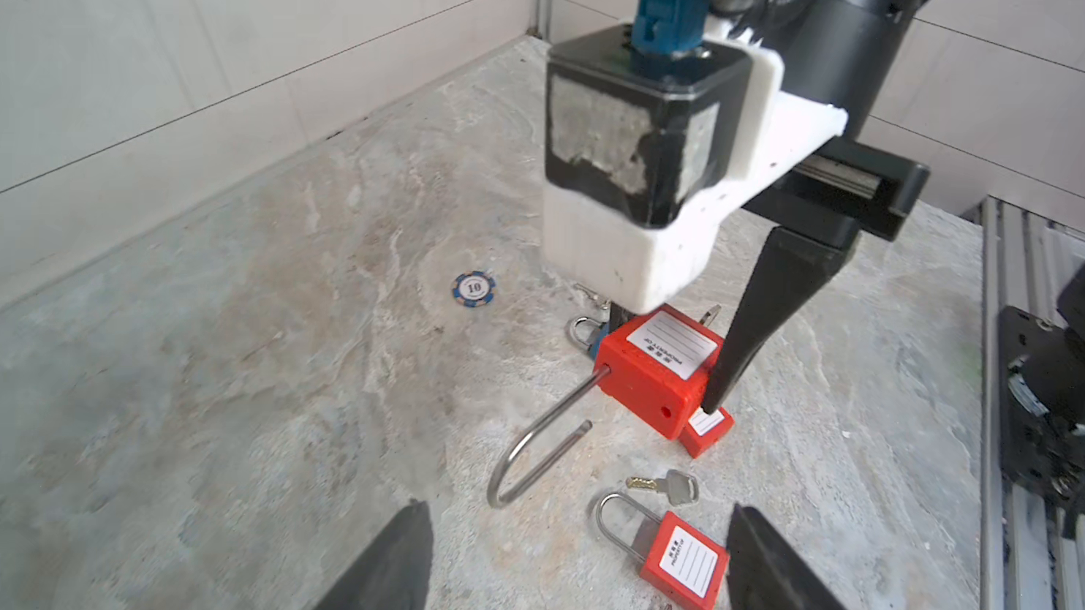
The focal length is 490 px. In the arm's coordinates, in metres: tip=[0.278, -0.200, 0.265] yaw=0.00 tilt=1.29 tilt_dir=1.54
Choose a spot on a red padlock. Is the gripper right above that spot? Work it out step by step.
Red padlock: at (685, 562)
Going straight down, the gripper lands: below the picture
Gap right in the picture ≈ 0.093 m
Gap up in the picture ≈ 0.066 m
Picture right, in the arm's axes = (cos(yaw), sin(yaw)) = (cos(0.00), sin(0.00)) = (1.000, 0.000)
Picture up, in the arm's axes = (-sin(yaw), cos(yaw)) = (0.000, 1.000)
Move = gap right × picture right + gap up × picture up = 0.093 × (1.000, 0.000) + 0.066 × (0.000, 1.000) = (0.093, 0.066) m
Target = tip + move = (0.278, -0.200) + (0.093, 0.066) = (0.371, -0.134) m
Distance to move = √(0.093² + 0.066²) = 0.114 m
Lined up (within 0.02 m)? 0.114 ≥ 0.02, so no
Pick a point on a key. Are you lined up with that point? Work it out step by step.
Key: at (681, 486)
Going straight down, the gripper lands: below the picture
Gap right in the picture ≈ 0.104 m
Gap up in the picture ≈ 0.118 m
Picture right, in the arm's axes = (cos(yaw), sin(yaw)) = (cos(0.00), sin(0.00)) = (1.000, 0.000)
Picture up, in the arm's axes = (-sin(yaw), cos(yaw)) = (0.000, 1.000)
Move = gap right × picture right + gap up × picture up = 0.104 × (1.000, 0.000) + 0.118 × (0.000, 1.000) = (0.104, 0.118) m
Target = tip + move = (0.278, -0.200) + (0.104, 0.118) = (0.382, -0.082) m
Distance to move = √(0.104² + 0.118²) = 0.157 m
Lined up (within 0.02 m)? 0.157 ≥ 0.02, so no
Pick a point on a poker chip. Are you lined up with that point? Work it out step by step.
Poker chip: at (476, 287)
Going straight down, the gripper lands: below the picture
Gap right in the picture ≈ -0.067 m
Gap up in the picture ≈ 0.283 m
Picture right, in the arm's axes = (cos(yaw), sin(yaw)) = (cos(0.00), sin(0.00)) = (1.000, 0.000)
Picture up, in the arm's axes = (-sin(yaw), cos(yaw)) = (0.000, 1.000)
Move = gap right × picture right + gap up × picture up = -0.067 × (1.000, 0.000) + 0.283 × (0.000, 1.000) = (-0.067, 0.283) m
Target = tip + move = (0.278, -0.200) + (-0.067, 0.283) = (0.211, 0.083) m
Distance to move = √((-0.067)² + 0.283²) = 0.291 m
Lined up (within 0.02 m)? 0.291 ≥ 0.02, so no
